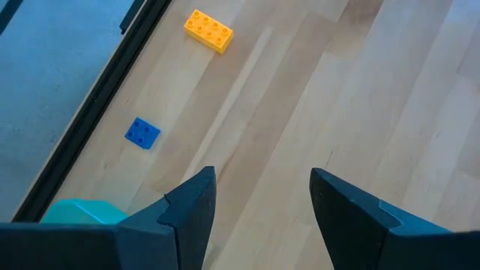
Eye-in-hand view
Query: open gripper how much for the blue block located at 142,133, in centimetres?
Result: 3.5 cm.
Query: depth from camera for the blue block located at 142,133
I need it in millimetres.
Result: 328 mm.
